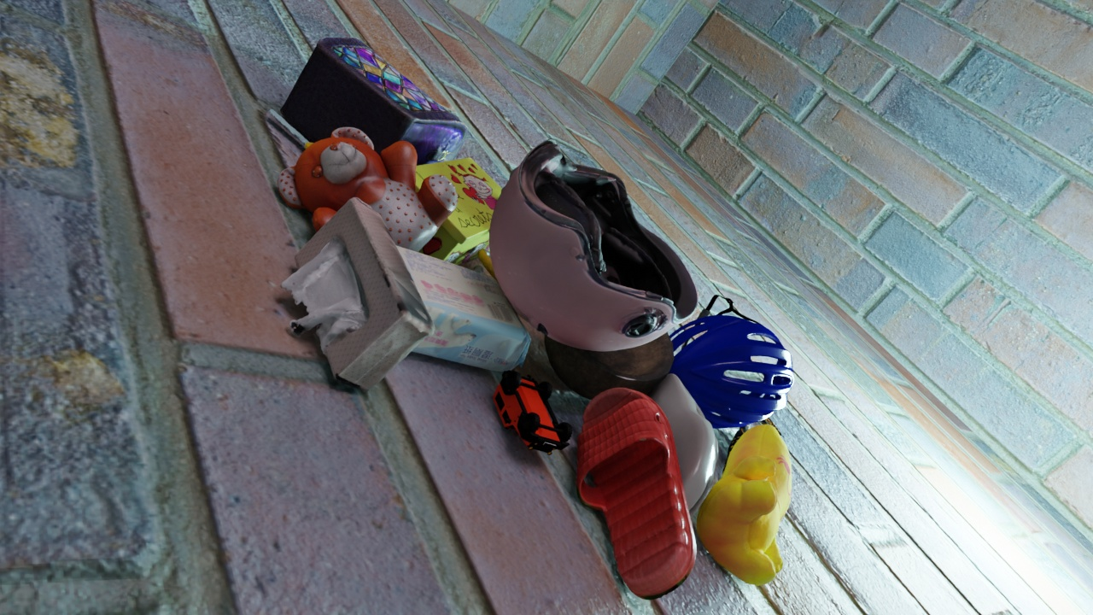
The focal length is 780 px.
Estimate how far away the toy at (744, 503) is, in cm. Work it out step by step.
Edge pixels: (765, 422), (747, 583)
True span ≈ 18.2 cm
Apparent span = √((765 - 747)² + (583 - 422)²) = 162 px
Distance = focal length · true span / apparent span = 780 · 18.2 / 162 = 87.6 cm
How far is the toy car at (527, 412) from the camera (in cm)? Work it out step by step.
Edge pixels: (508, 370), (548, 454)
True span ≈ 9.2 cm
Apparent span = √((548 - 508)² + (454 - 370)²) = 93 px
Distance = focal length · true span / apparent span = 780 · 9.2 / 93 = 77.2 cm
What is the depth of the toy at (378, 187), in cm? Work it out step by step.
Edge pixels: (282, 170), (456, 208)
True span ≈ 20.0 cm
Apparent span = √((456 - 282)² + (208 - 170)²) = 178 px
Distance = focal length · true span / apparent span = 780 · 20.0 / 178 = 87.6 cm
